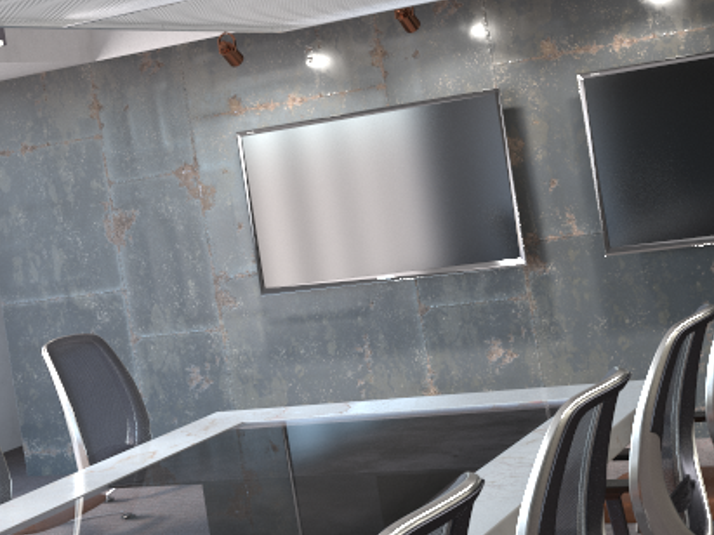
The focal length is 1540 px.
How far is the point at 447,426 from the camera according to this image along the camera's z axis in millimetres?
5347

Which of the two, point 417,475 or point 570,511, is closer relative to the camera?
point 570,511

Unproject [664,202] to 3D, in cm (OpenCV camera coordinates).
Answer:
(156, -34, 792)

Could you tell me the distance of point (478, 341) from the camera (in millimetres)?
8567

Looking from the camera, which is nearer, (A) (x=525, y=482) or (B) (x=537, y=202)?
(A) (x=525, y=482)

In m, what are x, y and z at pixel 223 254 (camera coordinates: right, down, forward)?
(-0.80, -0.08, 9.16)

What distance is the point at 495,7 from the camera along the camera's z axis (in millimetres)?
8271

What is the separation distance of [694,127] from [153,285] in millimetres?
3430

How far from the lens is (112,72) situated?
9.32 metres

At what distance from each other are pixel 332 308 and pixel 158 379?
129cm

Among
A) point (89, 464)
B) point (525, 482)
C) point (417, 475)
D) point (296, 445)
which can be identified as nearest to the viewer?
point (525, 482)

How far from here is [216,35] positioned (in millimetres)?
8992

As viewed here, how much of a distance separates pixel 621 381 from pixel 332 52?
563cm

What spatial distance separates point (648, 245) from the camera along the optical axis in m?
7.97

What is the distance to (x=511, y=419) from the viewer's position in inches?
209

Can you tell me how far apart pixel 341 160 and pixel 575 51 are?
56.8 inches

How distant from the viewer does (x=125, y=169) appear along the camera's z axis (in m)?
9.37

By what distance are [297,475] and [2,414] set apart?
6684 millimetres

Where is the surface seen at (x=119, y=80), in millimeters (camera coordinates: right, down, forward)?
(-1454, -1140, 9302)

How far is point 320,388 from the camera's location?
9.00m

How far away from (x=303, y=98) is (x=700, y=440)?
287cm

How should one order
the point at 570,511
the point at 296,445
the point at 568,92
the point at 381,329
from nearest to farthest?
the point at 570,511, the point at 296,445, the point at 568,92, the point at 381,329

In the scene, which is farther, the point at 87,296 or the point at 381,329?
the point at 87,296
